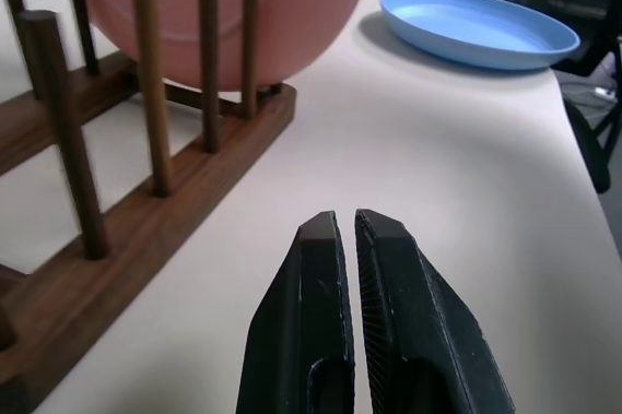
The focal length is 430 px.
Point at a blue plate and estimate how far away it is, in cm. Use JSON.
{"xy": [472, 26], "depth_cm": 46.4}
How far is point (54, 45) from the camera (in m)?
0.105
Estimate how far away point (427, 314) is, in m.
0.064
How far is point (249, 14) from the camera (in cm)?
19.9
